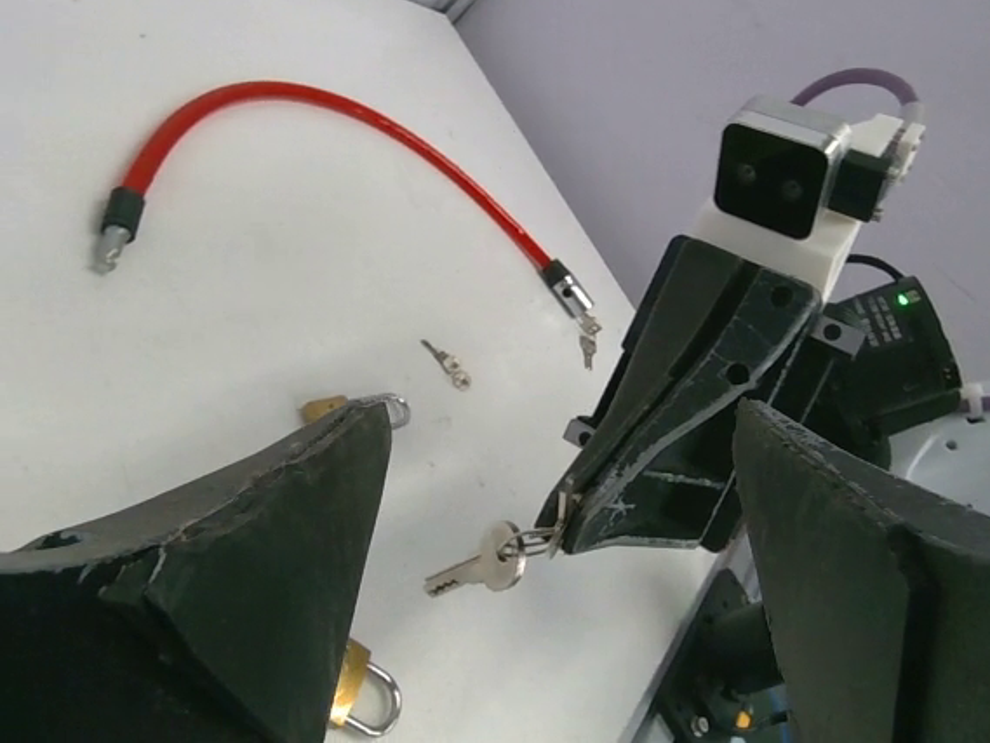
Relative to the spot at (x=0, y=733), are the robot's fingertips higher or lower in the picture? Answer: In the picture, the robot's fingertips appear higher than the spot at (x=0, y=733).
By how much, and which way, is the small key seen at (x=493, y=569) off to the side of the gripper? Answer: Something like 1.8 centimetres left.
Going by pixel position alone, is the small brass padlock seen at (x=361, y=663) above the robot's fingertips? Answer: No.
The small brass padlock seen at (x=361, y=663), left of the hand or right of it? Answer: Left, no doubt.
